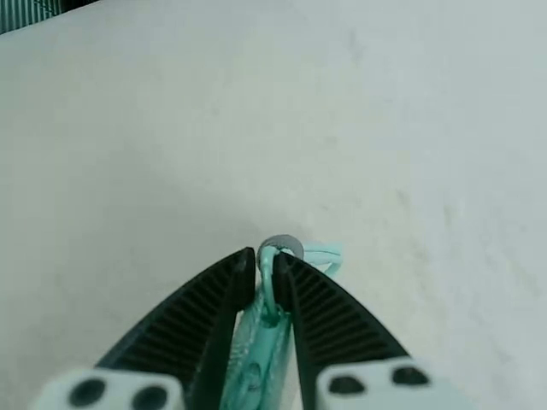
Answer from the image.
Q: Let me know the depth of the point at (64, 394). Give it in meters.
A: Close to 0.069 meters.
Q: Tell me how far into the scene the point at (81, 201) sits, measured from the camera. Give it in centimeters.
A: Approximately 32.3 centimeters.
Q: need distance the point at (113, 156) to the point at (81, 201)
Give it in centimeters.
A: Just about 4.6 centimeters.
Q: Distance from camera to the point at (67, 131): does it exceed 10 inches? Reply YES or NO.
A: YES
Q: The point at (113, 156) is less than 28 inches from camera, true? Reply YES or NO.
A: YES
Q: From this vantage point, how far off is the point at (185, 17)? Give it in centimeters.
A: Maybe 31.7 centimeters.
